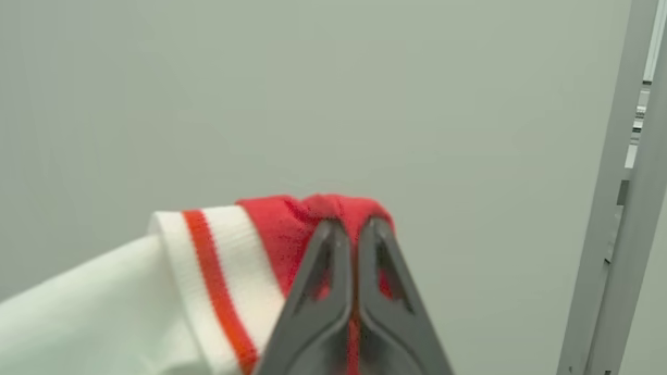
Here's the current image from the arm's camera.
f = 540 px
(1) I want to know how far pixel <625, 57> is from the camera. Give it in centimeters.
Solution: 56.1 centimeters
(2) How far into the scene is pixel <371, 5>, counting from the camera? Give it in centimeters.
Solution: 55.9 centimeters
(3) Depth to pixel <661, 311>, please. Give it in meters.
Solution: 0.621 meters
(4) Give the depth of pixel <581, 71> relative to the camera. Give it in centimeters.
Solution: 56.8 centimeters
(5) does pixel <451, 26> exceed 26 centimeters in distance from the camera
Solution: yes
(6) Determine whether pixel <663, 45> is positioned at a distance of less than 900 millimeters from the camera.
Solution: yes
